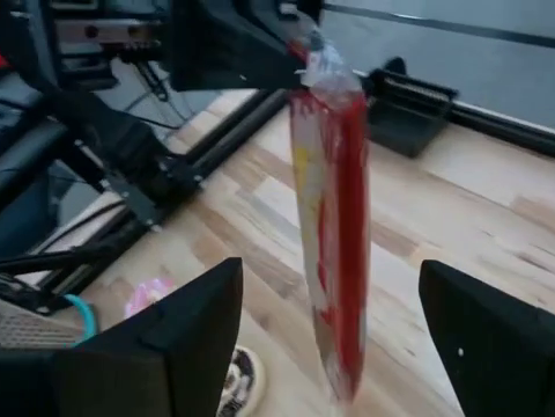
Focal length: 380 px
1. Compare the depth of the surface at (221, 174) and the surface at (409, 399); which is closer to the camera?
The surface at (409, 399), by the look of it.
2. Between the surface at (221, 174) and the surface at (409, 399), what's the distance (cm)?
Roughly 45.9 cm.
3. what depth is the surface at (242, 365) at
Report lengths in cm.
I'd say 42.0 cm.
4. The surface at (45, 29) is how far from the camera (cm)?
Depth: 16.9 cm.
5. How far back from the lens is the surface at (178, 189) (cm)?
The depth is 65.5 cm.
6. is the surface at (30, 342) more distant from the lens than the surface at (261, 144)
nope
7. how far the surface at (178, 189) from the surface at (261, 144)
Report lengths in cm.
I'd say 16.6 cm.
